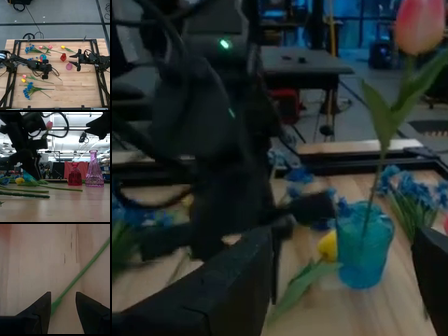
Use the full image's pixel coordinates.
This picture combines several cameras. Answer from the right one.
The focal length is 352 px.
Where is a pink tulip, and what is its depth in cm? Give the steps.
Location: (420, 17)
Edge pixels: (395, 20), (445, 20)
Apparent size = 445 - 395 = 50 px
True size ≈ 3.2 cm
Depth = focal length · true size / apparent size = 352 · 3.2 / 50 = 22.5 cm
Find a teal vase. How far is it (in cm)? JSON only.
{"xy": [363, 244], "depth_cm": 39.5}
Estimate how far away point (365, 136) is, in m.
3.166
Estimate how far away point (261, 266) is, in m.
0.087
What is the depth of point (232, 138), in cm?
25.6
